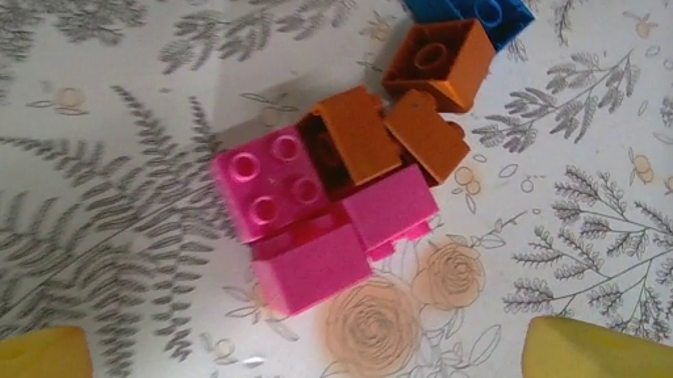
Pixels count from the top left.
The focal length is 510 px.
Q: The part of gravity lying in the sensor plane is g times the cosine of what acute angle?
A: around 69°
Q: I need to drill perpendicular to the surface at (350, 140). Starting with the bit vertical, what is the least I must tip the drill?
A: around 1°
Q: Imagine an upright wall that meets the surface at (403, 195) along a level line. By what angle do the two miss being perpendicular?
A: around 1°
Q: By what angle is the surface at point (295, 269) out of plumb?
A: around 90°
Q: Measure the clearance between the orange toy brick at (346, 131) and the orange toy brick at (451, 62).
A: around 1.8cm
